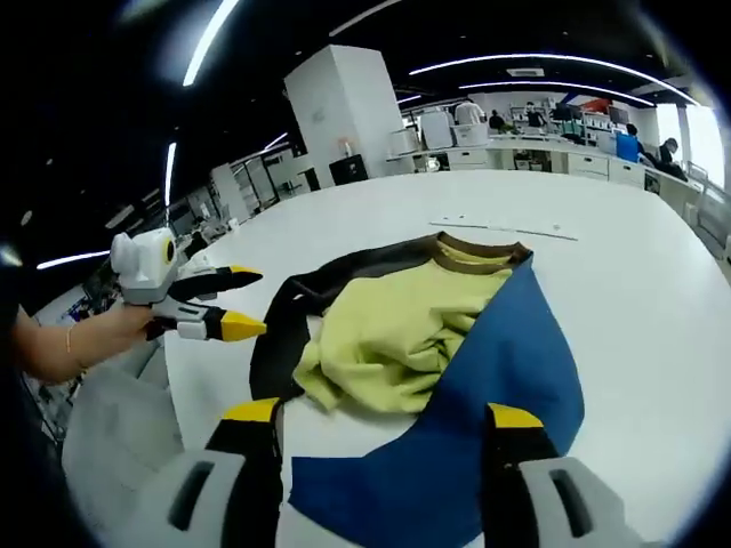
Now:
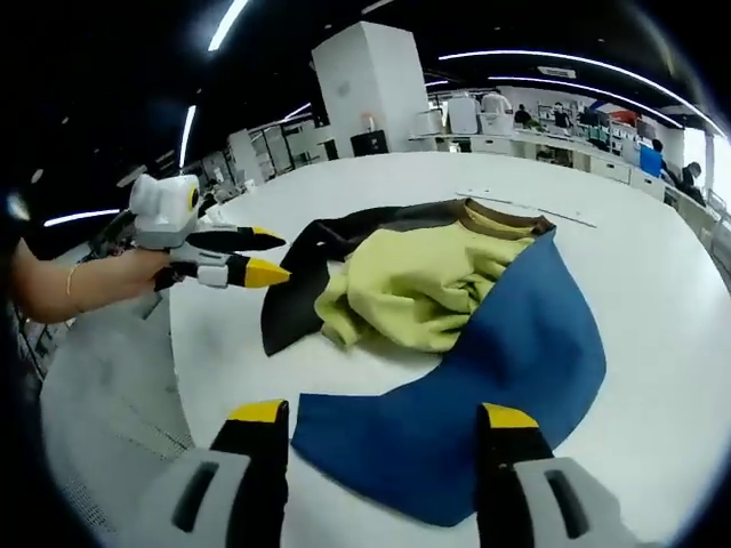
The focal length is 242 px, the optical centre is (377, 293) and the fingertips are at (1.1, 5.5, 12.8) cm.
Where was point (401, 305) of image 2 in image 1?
[371, 371]
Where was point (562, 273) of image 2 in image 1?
[540, 306]
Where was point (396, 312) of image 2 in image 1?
[368, 378]
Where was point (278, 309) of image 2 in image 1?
[263, 372]
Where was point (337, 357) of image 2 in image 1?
[321, 421]
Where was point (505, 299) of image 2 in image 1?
[477, 349]
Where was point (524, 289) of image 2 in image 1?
[499, 333]
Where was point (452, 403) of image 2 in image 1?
[430, 459]
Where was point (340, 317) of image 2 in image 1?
[319, 384]
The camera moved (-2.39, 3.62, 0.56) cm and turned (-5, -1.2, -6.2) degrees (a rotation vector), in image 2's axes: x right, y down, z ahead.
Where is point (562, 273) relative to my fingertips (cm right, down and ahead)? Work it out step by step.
In image 1: (540, 306)
Lens distortion: too large to triangulate
Depth by eye ≈ 18.5 cm
Right of the camera ≈ 18.1 cm
Down from the camera ≈ -2.0 cm
From the fingertips = (right, down, depth) − fingertips = (18.1, -2.0, 18.5) − (1.1, 5.5, 12.8) = (17.0, -7.5, 5.7) cm
Would closing now pinch that exact spot? no
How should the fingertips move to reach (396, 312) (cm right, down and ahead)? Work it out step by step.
In image 1: (368, 378)
Lens distortion: too large to triangulate
Depth by eye ≈ 18.1 cm
Right of the camera = (x − centre x) × depth ÷ focal length = (396 − 377) × 18.1 ÷ 242 = 1.4 cm
Down from the camera = (y − centre y) × depth ÷ focal length = (312 − 293) × 18.1 ÷ 242 = 1.4 cm
From the fingertips = (right, down, depth) − fingertips = (1.4, 1.4, 18.1) − (1.1, 5.5, 12.8) = (0.3, -4.1, 5.3) cm
Would closing now pinch that exact spot? no
